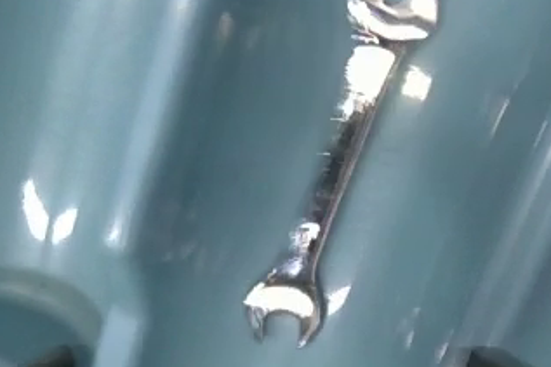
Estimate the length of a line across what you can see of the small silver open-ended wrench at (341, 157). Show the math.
True span ~ 12.9 cm
Opposite edges: (288, 313), (393, 5)
Span in the image = sqrt((393 - 288)**2 + (313 - 5)**2) = 325 px
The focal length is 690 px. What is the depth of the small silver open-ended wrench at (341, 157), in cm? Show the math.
Distance from the camera = focal length * true span / span in the image = 690 * 12.9 / 325 = 27.4 cm
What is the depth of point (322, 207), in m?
0.279
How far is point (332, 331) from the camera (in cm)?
28.8
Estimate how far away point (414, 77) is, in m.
0.260
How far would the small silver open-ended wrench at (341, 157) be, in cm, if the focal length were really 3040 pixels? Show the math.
Distance from the camera = focal length * true span / span in the image = 3040 * 12.9 / 325 = 120.7 cm
